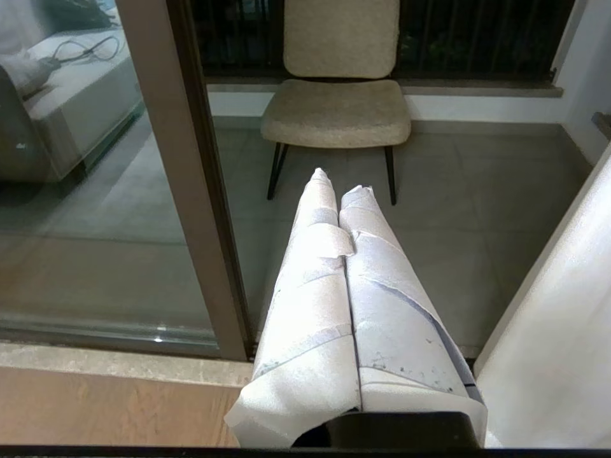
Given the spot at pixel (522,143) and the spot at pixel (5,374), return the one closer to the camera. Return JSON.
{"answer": "spot at pixel (5,374)"}
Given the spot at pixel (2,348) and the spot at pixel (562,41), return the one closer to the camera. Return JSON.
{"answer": "spot at pixel (2,348)"}
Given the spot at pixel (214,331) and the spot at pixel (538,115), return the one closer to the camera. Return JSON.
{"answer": "spot at pixel (214,331)"}
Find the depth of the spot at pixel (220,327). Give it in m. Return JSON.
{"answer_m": 1.17}
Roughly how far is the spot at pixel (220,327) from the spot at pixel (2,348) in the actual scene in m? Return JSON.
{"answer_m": 0.76}
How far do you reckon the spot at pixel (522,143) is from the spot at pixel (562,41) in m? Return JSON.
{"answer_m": 0.50}
